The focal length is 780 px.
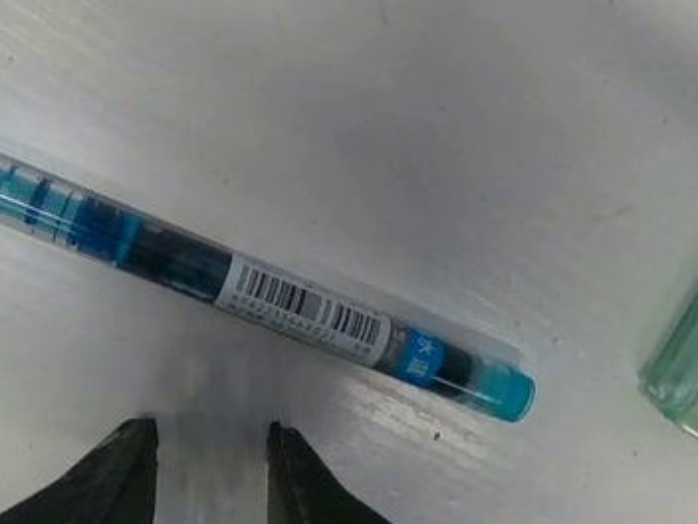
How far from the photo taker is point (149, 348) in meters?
0.14

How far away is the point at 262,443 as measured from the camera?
0.15 m

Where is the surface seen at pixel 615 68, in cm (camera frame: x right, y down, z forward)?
(4.0, -2.9, 13.0)

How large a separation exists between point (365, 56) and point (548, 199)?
0.127ft

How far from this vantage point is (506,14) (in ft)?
0.41

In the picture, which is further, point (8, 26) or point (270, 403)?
point (270, 403)

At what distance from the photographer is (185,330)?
0.446ft

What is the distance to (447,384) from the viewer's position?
13.8 cm

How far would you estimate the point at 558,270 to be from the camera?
141 mm

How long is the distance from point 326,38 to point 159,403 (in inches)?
2.74

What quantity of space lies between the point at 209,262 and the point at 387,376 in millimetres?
41

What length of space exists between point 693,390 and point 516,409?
0.03m

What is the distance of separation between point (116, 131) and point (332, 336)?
4.8 cm

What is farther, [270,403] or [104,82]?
[270,403]

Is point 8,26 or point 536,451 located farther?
point 536,451

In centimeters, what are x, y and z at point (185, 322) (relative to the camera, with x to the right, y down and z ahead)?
(-2.9, 1.1, 13.5)

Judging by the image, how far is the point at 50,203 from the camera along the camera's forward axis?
11.9 centimetres

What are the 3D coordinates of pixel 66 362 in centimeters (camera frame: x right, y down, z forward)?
(-5.1, 1.8, 13.5)

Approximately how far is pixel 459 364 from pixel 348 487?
0.04 m

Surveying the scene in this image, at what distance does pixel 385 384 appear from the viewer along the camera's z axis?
145mm

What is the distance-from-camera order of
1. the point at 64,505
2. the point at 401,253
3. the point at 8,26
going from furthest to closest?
the point at 401,253 > the point at 8,26 > the point at 64,505

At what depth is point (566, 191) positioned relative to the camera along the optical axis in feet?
0.45

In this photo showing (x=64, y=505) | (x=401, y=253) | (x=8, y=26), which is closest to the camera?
(x=64, y=505)
